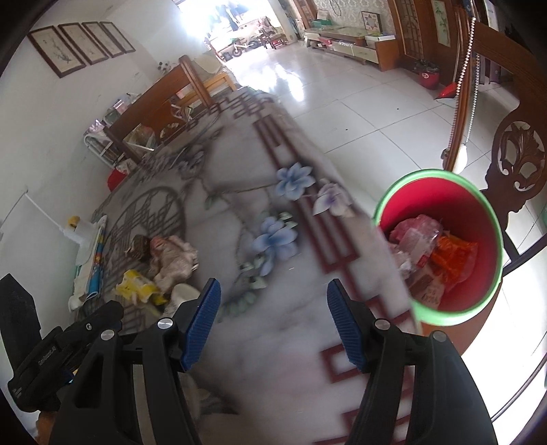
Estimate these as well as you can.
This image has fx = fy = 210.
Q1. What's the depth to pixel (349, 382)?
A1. Estimated at 14.8 centimeters.

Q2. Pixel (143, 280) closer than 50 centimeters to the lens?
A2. yes

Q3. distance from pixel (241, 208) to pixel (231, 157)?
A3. Best guess: 13.1 centimeters.

